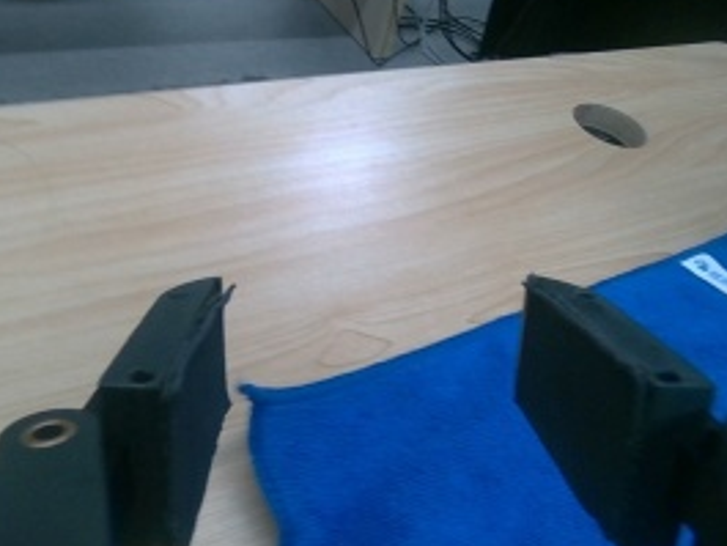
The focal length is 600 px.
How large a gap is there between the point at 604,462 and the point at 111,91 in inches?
55.10

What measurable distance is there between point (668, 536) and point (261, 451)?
0.132m

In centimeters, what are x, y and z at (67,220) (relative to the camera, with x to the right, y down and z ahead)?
(-12.2, -2.2, 23.6)

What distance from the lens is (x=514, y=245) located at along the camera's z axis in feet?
0.957

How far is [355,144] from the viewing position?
0.321 metres

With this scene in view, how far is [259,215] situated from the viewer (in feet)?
0.868

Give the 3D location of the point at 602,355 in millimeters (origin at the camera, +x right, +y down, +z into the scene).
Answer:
(31, 11, 81)

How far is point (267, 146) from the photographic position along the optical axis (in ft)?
0.987

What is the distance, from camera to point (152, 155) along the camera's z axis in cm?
27.6

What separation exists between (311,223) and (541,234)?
116mm

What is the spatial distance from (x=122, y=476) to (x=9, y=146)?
0.245m

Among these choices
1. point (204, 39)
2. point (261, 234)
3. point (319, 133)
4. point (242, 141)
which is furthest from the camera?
point (204, 39)

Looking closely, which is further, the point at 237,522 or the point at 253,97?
the point at 253,97

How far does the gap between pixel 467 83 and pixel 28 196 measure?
0.905 feet

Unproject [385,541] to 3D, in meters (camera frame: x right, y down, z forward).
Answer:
(0.006, 0.081, 0.178)

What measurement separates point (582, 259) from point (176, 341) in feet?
0.833

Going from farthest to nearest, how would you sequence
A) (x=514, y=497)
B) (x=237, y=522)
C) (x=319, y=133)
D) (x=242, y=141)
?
(x=319, y=133) → (x=242, y=141) → (x=514, y=497) → (x=237, y=522)

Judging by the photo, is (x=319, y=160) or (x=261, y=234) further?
(x=319, y=160)

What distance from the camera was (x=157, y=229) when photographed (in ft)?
0.802

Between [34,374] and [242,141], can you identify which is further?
[242,141]

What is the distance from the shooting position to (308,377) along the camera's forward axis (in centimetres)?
21.3

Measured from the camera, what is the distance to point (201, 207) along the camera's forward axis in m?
0.259

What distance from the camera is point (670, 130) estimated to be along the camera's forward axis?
1.361ft
